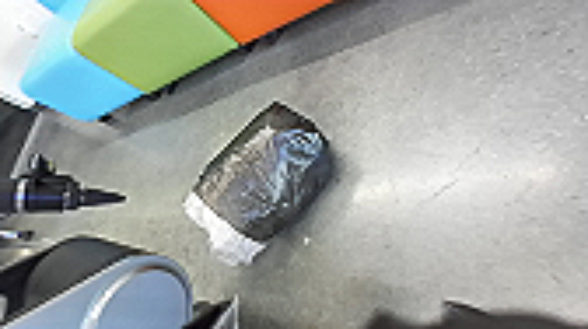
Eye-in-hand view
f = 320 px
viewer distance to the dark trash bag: 28.9in.
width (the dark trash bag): 11.5in.
